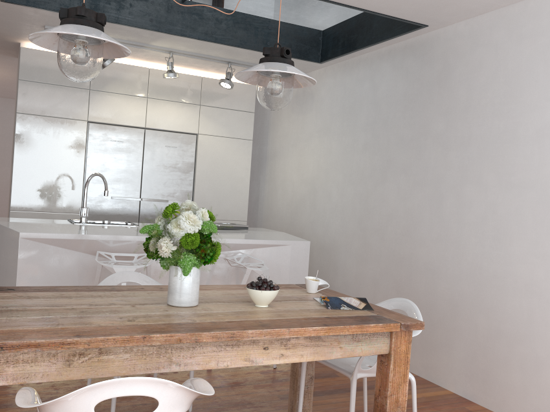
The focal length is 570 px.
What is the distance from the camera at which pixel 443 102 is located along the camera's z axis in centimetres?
402

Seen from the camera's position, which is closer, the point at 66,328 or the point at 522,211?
the point at 66,328

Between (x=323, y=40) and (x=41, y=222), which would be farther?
(x=323, y=40)

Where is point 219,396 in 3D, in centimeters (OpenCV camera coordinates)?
(-33, 114, 344)

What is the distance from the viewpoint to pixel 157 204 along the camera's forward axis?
6.04 meters

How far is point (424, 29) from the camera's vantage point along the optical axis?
4138 millimetres

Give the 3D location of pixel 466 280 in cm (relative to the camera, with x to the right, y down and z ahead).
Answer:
(126, 49, 372)

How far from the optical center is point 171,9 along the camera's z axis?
15.7 feet

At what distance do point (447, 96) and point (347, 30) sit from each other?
54.0 inches

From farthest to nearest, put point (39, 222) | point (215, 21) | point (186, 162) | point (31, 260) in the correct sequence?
point (186, 162) → point (215, 21) → point (39, 222) → point (31, 260)

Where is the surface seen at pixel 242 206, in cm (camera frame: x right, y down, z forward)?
(-36, 1, 644)

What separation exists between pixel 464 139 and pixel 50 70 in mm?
3920

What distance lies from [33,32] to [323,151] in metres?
2.81

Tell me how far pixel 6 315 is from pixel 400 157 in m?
3.15

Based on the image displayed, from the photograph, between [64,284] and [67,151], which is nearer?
[64,284]

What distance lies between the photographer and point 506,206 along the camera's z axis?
345cm

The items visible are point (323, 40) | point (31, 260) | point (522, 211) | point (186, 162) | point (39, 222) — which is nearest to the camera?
point (522, 211)

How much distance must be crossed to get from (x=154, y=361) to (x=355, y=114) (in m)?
3.53

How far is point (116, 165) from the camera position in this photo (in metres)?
5.85

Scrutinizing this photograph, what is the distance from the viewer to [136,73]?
5.88 meters

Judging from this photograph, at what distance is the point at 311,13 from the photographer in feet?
16.1

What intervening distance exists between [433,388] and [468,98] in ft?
6.44

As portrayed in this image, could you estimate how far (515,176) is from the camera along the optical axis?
11.2 feet
